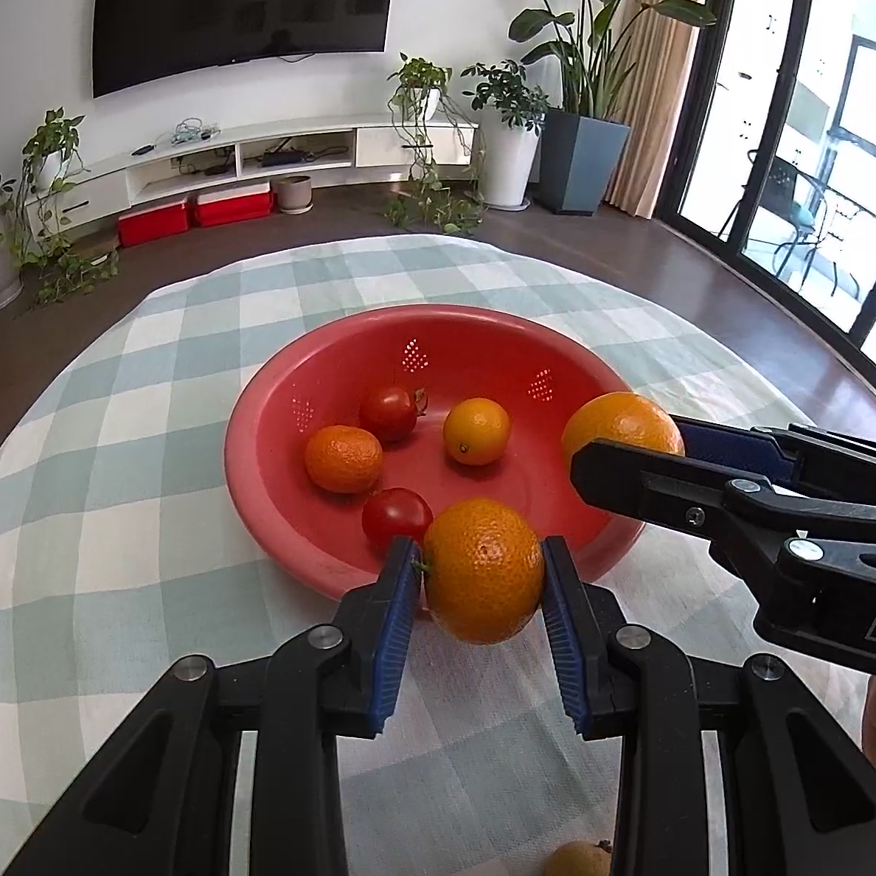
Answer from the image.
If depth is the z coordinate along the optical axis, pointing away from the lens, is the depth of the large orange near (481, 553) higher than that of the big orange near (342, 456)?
No
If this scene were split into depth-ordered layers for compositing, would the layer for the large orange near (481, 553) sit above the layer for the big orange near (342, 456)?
Yes
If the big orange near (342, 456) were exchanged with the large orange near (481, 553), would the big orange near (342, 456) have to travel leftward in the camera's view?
No
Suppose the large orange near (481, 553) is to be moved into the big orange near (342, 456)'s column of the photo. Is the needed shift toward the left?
Yes
